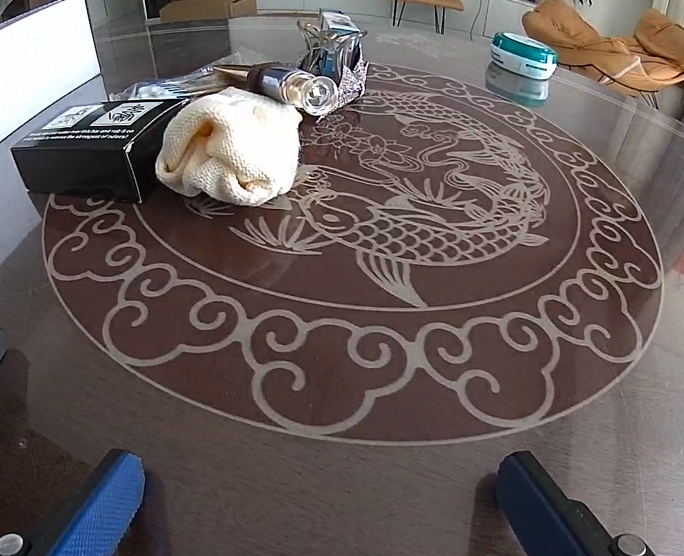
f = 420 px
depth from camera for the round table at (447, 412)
12.3 centimeters
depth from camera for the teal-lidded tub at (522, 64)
36.3 centimeters
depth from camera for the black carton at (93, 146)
17.2 centimeters
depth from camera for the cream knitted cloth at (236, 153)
14.9 centimeters
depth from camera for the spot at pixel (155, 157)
19.0 centimeters
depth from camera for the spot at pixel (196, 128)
15.3 centimeters
